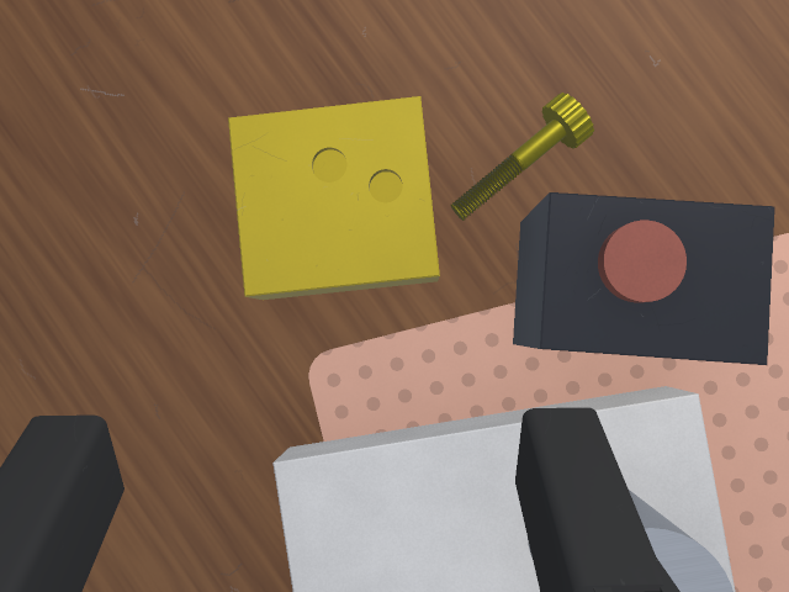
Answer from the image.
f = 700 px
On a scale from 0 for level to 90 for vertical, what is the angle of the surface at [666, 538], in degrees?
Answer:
1
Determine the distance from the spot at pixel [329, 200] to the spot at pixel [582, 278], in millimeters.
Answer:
88
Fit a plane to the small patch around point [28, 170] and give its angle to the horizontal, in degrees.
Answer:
0
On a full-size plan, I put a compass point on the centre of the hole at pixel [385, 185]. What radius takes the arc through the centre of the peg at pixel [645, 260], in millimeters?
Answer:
80
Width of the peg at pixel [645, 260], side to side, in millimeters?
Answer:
23
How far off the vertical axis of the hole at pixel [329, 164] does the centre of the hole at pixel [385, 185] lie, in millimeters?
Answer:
21
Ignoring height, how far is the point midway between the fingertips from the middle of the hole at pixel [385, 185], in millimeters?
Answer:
67
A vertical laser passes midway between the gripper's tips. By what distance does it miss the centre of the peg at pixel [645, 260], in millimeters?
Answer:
87
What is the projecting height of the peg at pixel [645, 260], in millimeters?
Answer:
7
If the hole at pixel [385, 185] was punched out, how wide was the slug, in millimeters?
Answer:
11
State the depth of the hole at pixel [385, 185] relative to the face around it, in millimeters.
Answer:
4
